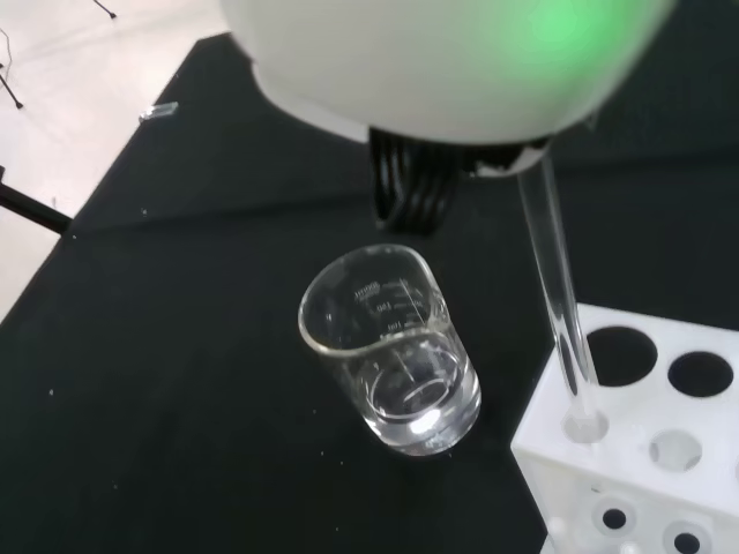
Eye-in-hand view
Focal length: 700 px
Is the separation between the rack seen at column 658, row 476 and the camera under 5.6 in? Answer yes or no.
No.
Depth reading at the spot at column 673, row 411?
Around 9.9 in.
